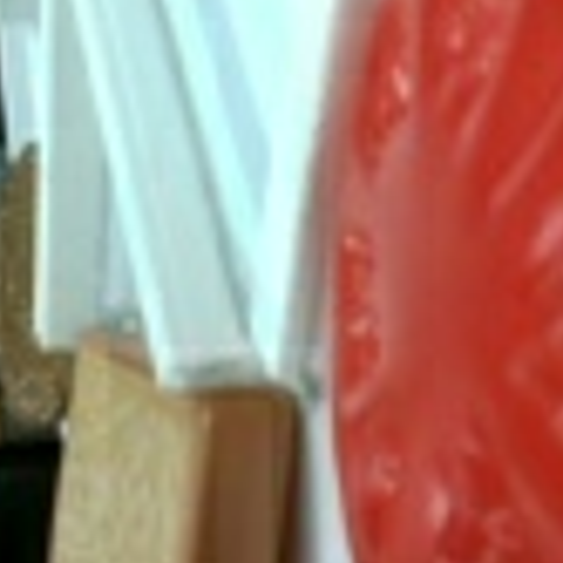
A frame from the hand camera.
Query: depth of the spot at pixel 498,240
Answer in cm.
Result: 6.5
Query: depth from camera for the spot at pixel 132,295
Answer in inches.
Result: 7.9
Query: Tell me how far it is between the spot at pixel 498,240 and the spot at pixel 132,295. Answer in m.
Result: 0.141
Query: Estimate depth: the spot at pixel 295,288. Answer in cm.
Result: 11.3
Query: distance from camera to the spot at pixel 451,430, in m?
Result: 0.070
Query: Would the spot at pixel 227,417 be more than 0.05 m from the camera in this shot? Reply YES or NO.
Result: YES.
